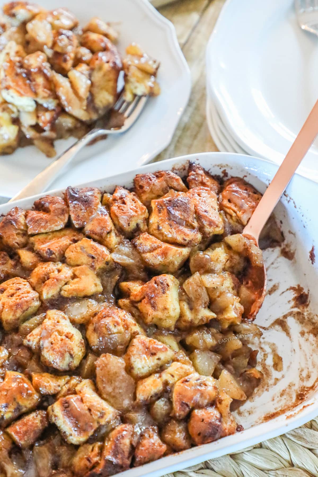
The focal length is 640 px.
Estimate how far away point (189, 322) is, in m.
0.444
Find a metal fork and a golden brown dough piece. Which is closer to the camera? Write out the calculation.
Metal fork: at (92, 134), depth ≈ 59.4 cm
Golden brown dough piece: at (175, 220), depth ≈ 46.3 cm
Compare the depths: 46.3 < 59.4
Closer: golden brown dough piece
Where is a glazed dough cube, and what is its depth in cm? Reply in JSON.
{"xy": [82, 414], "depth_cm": 40.4}
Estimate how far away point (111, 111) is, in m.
0.612
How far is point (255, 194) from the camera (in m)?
0.497
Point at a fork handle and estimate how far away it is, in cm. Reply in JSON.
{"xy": [55, 167], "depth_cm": 56.9}
